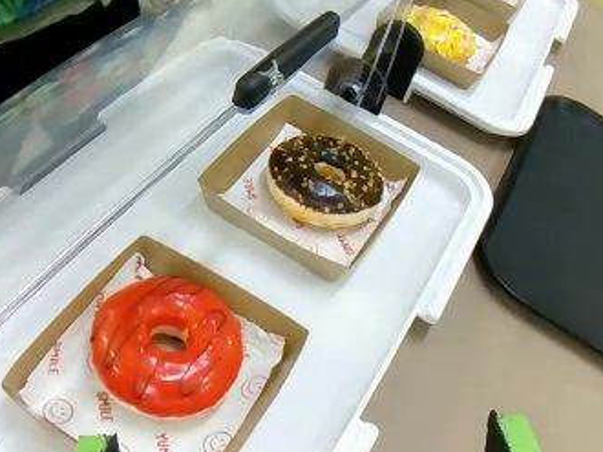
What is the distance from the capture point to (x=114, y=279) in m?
0.420

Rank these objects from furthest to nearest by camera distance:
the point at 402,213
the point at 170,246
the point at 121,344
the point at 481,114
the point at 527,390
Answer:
1. the point at 481,114
2. the point at 402,213
3. the point at 527,390
4. the point at 170,246
5. the point at 121,344

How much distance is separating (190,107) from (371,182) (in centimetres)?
17.5

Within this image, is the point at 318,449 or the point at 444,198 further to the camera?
the point at 444,198

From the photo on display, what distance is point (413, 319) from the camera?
49.1 centimetres

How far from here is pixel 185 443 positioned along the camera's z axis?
37.6 centimetres

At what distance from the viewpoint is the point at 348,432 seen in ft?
1.304

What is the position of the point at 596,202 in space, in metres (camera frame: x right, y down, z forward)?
(0.306, -0.025, 0.640)

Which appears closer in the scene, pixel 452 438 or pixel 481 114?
pixel 452 438

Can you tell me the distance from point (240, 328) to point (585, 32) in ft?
2.509

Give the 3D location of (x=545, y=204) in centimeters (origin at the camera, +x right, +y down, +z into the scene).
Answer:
(23.7, -2.2, 61.5)

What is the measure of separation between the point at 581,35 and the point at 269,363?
0.739m

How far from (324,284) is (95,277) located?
0.167 metres

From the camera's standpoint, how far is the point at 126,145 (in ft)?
1.722

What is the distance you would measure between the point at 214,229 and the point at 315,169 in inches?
3.75

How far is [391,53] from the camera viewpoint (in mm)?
591

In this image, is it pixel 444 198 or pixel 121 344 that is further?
pixel 444 198

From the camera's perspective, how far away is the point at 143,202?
49.3 centimetres

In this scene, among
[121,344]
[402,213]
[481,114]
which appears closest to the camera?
[121,344]

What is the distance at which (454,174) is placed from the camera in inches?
23.03

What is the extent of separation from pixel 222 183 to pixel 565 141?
0.406m

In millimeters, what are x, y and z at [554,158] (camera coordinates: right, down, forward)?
(270, -72, 669)

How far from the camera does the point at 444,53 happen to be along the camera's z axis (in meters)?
0.699
